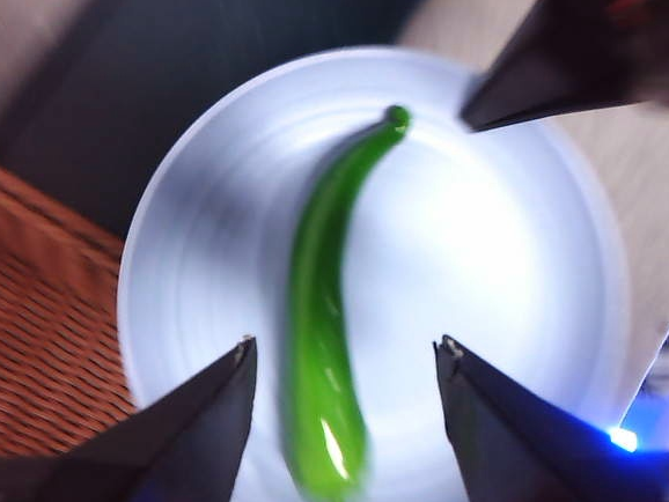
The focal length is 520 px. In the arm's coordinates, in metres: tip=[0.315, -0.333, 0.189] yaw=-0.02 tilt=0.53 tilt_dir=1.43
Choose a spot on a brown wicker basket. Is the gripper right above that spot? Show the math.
Brown wicker basket: at (48, 386)
Spot straight below the gripper: (328, 344)
Offset right in the picture ≈ -0.146 m
Offset up in the picture ≈ -0.020 m
Picture right, in the arm's axes = (cos(yaw), sin(yaw)) = (cos(-0.02), sin(-0.02)) = (1.000, -0.020)
Picture up, in the arm's axes = (-sin(yaw), cos(yaw)) = (0.020, 1.000)
Move = offset right × picture right + offset up × picture up = -0.146 × (1.000, -0.020) + (-0.020) × (0.020, 1.000) = (-0.146, -0.017) m
Target = tip + move = (0.315, -0.333) + (-0.146, -0.017) = (0.169, -0.350) m
Distance to move = √((-0.146)² + (-0.017)²) = 0.147 m
Lined up (within 0.02 m)? 0.147 ≥ 0.02, so no
